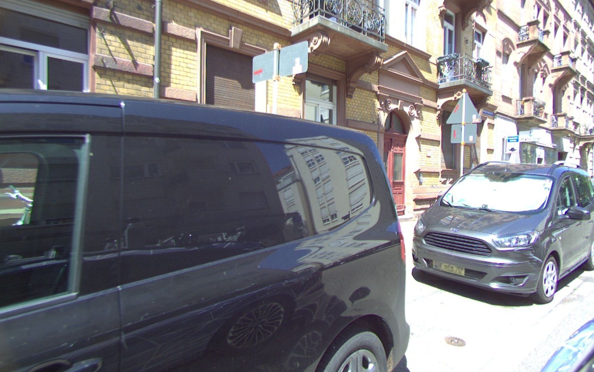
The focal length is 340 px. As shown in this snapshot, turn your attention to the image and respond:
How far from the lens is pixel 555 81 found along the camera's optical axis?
21.0m

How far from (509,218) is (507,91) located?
15124mm

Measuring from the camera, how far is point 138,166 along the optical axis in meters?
1.22

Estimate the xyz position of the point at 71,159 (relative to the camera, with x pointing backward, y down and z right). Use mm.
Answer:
(-1056, -80, -696)

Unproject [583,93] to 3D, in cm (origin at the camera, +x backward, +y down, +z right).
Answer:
(-2566, -673, 2165)

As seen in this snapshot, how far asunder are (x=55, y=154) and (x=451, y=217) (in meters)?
4.27

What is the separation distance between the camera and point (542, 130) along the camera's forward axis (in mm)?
15951

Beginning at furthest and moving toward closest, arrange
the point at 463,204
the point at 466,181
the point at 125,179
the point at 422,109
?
the point at 422,109
the point at 466,181
the point at 463,204
the point at 125,179

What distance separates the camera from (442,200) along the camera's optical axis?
5.21 meters

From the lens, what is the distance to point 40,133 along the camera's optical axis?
105cm

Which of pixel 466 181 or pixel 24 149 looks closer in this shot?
pixel 24 149

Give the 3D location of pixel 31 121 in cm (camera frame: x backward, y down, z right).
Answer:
(-105, -19, -82)

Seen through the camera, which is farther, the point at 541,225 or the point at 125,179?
the point at 541,225

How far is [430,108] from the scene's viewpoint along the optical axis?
37.9ft

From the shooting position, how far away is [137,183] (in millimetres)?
1212

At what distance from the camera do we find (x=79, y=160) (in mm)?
1099

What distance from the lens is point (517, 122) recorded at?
657 inches

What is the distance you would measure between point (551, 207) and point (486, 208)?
2.31 feet

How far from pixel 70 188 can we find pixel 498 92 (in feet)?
57.5

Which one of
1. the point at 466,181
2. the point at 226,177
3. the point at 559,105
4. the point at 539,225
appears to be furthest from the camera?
the point at 559,105

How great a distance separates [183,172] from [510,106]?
18533 mm

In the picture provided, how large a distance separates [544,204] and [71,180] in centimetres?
477

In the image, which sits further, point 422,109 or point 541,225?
point 422,109
